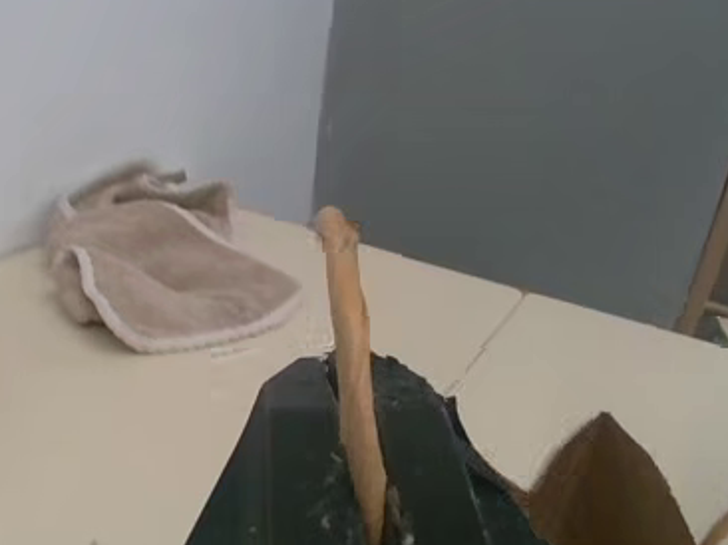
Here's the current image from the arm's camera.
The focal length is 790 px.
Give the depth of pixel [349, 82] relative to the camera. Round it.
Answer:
39 in.
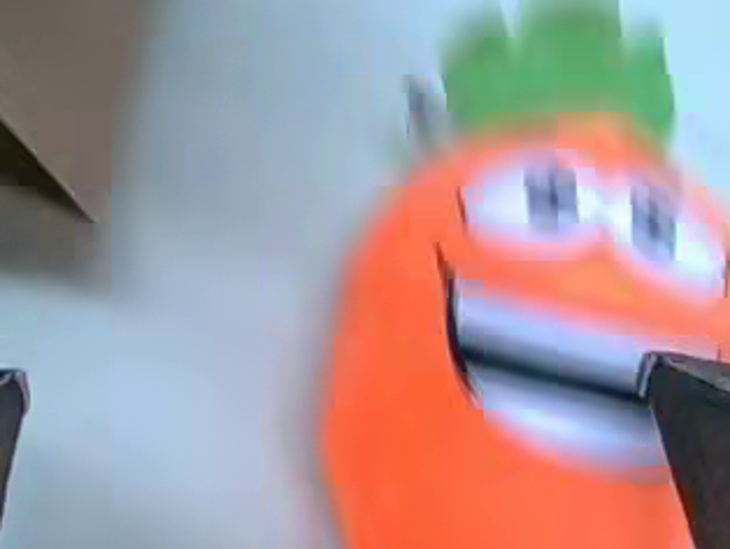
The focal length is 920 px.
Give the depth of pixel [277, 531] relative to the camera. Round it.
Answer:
5 in.
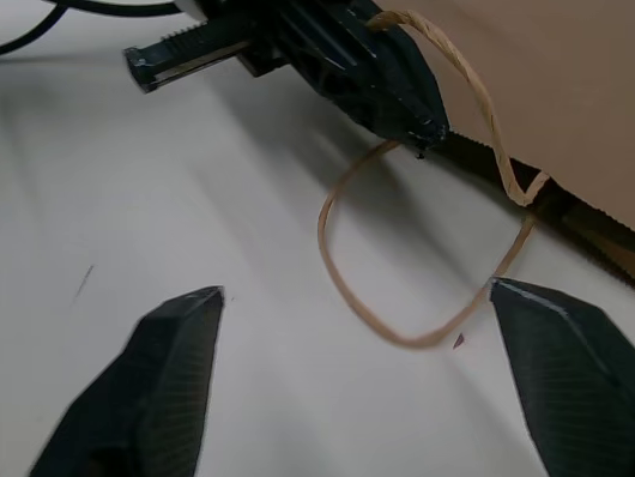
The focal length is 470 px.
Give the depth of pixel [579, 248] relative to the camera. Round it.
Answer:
8 in.
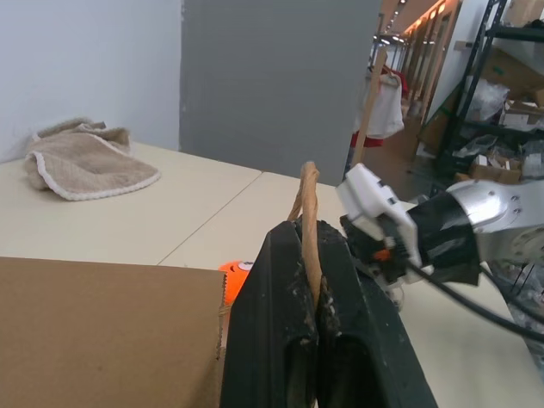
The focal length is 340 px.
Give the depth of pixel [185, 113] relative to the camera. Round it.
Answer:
37 in.
